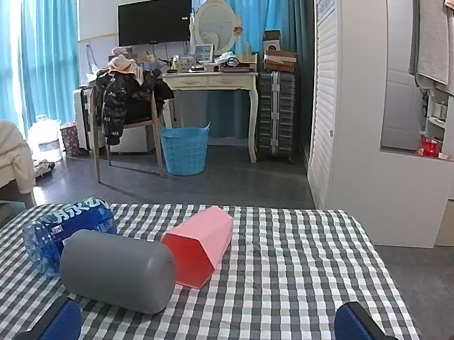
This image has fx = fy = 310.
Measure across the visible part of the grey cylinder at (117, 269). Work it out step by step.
Real size ≈ 6.5 cm
Endpoints: (112, 304), (123, 236)
Size in the image = sqrt((123 - 112)^2 + (304 - 236)^2) = 69 px
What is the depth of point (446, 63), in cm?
78.7
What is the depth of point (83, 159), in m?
2.662
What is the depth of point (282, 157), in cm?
248.7
